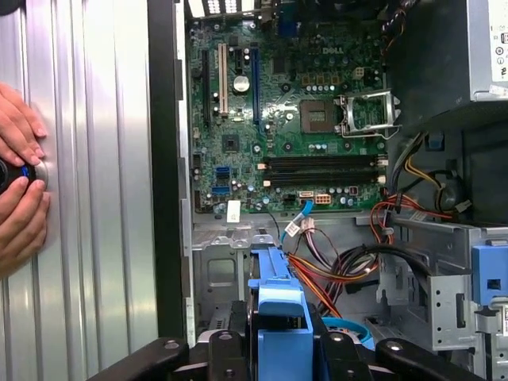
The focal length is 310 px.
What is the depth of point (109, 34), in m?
0.412
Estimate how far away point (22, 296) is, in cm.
41.1
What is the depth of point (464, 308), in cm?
25.6
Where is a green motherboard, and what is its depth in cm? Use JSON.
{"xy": [271, 150], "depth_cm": 39.8}
